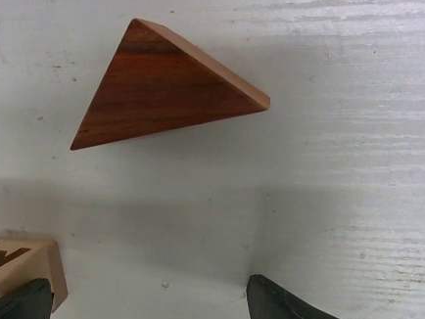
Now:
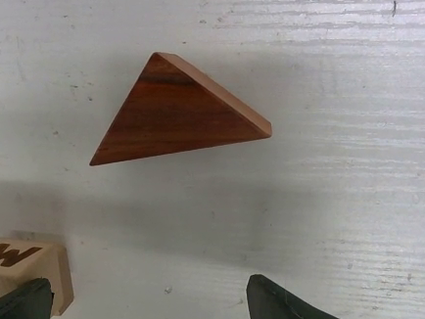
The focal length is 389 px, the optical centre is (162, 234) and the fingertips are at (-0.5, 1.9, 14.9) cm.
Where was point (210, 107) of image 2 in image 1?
[198, 78]
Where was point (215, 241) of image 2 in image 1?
[214, 230]
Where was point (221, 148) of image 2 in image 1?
[213, 125]
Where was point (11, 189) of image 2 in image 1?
out of view
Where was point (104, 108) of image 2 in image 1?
[89, 88]
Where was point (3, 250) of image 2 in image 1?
out of view
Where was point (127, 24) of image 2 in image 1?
out of view
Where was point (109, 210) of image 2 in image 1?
[100, 201]
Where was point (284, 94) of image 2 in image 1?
[284, 65]
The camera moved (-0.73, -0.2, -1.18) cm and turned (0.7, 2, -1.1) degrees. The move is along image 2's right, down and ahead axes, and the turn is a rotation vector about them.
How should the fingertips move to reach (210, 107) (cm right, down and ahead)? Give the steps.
Same point in image 1: (198, 78)
Lens distortion: small
Without the rotation = (198, 78) rotated by (-0.7, -2, 1.1) degrees = (187, 84)
Disparity in x = 187 - 210 = -23 px
Pixels from centre = 187 - 162 = 25 px
Depth = (focal length * move right - pixels from centre * move ahead) / disparity = (389 * (-0.73) - 25 * (-1.18)) / (-23) = (-283.97 - (-29.5)) / (-23) = -254.47 / (-23) = 11.1 cm
Right of the camera = (x - centre x) * depth / focal length = (210 - 162) * 11.1 / 389 = 1.4 cm
Down from the camera = (y - centre y) * depth / focal length = (107 - 234) * 11.1 / 389 = -3.6 cm
From the fingertips = (right, down, depth) - fingertips = (1.4, -3.6, 11.1) - (-0.5, 1.9, 14.9) = (1.9, -5.5, -3.8) cm
If I closed now, would that point be between the fingertips? no
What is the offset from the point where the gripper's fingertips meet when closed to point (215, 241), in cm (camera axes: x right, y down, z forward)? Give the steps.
Same point in image 1: (214, 230)
Lens distortion: small
Without the rotation = (214, 230) rotated by (-0.7, -2, 1.1) degrees = (200, 236)
Disparity in x = 200 - 215 = -15 px
Pixels from centre = 200 - 162 = 38 px
Depth = (focal length * move right - pixels from centre * move ahead) / disparity = (389 * (-0.73) - 38 * (-1.18)) / (-15) = (-283.97 - (-44.84)) / (-15) = -239.13 / (-15) = 15.9 cm
Right of the camera = (x - centre x) * depth / focal length = (215 - 162) * 15.9 / 389 = 2.2 cm
Down from the camera = (y - centre y) * depth / focal length = (241 - 234) * 15.9 / 389 = 0.3 cm
From the fingertips = (right, down, depth) - fingertips = (2.2, 0.3, 15.9) - (-0.5, 1.9, 14.9) = (2.7, -1.6, 1.0) cm
If I closed now, would that point be between the fingertips? no
